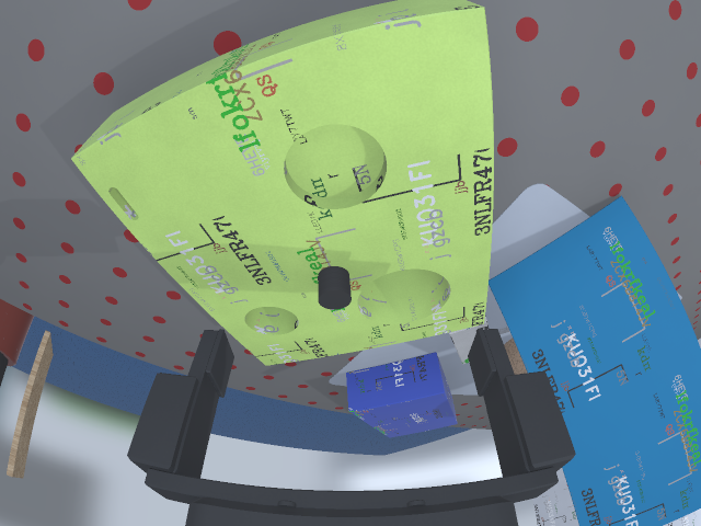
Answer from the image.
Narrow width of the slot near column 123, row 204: 0.5 cm
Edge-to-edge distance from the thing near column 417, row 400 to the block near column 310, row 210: 10.6 cm
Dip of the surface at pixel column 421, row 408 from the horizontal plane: 0 degrees
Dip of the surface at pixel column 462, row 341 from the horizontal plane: 0 degrees
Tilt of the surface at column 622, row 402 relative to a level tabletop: 70 degrees
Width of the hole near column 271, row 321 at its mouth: 2.9 cm
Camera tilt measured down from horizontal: 41 degrees
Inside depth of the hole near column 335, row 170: 0.6 cm
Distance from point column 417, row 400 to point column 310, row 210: 22.8 cm
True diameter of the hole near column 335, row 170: 3.4 cm
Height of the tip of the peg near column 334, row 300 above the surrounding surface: 1.3 cm
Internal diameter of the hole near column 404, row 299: 4.7 cm
